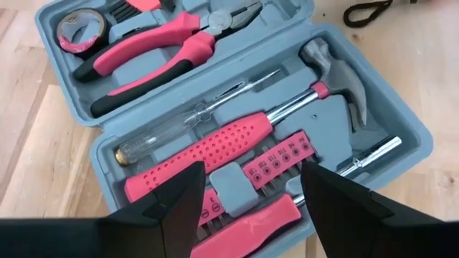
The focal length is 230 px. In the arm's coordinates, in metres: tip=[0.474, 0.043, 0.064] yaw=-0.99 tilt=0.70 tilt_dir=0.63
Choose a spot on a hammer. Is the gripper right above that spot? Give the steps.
Hammer: pixel (337, 75)
Going straight down, the gripper lands at: (250, 181)
Error right in the image ≈ 0.064 m
Error up in the image ≈ 0.073 m
Image right, in the arm's axes = (cos(yaw), sin(yaw)) = (cos(-0.99), sin(-0.99)) = (0.549, -0.836)
Image up, in the arm's axes = (-sin(yaw), cos(yaw)) = (0.836, 0.549)
Move = error right × image right + error up × image up = 0.064 × (0.549, -0.836) + 0.073 × (0.836, 0.549) = (0.096, -0.013) m
Goal = tip + move = (0.474, 0.043) + (0.096, -0.013) = (0.570, 0.030) m
Length of the move = √(0.096² + (-0.013)²) = 0.097 m
Lined up (within 0.02 m)? 0.097 ≥ 0.02, so no
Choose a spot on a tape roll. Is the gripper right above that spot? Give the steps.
Tape roll: pixel (79, 26)
Going straight down, the gripper lands at: (250, 181)
Error right in the image ≈ -0.139 m
Error up in the image ≈ 0.127 m
Image right, in the arm's axes = (cos(yaw), sin(yaw)) = (cos(-0.99), sin(-0.99)) = (0.549, -0.836)
Image up, in the arm's axes = (-sin(yaw), cos(yaw)) = (0.836, 0.549)
Move = error right × image right + error up × image up = -0.139 × (0.549, -0.836) + 0.127 × (0.836, 0.549) = (0.030, 0.186) m
Goal = tip + move = (0.474, 0.043) + (0.030, 0.186) = (0.504, 0.229) m
Length of the move = √(0.030² + 0.186²) = 0.188 m
Lined up (within 0.02 m)? 0.188 ≥ 0.02, so no
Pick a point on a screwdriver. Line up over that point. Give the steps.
Screwdriver: pixel (197, 114)
Going straight down, the gripper lands at: (250, 181)
Error right in the image ≈ -0.036 m
Error up in the image ≈ 0.047 m
Image right, in the arm's axes = (cos(yaw), sin(yaw)) = (cos(-0.99), sin(-0.99)) = (0.549, -0.836)
Image up, in the arm's axes = (-sin(yaw), cos(yaw)) = (0.836, 0.549)
Move = error right × image right + error up × image up = -0.036 × (0.549, -0.836) + 0.047 × (0.836, 0.549) = (0.020, 0.056) m
Goal = tip + move = (0.474, 0.043) + (0.020, 0.056) = (0.494, 0.099) m
Length of the move = √(0.020² + 0.056²) = 0.059 m
Already lined up (within 0.02 m)? 0.059 ≥ 0.02, so no
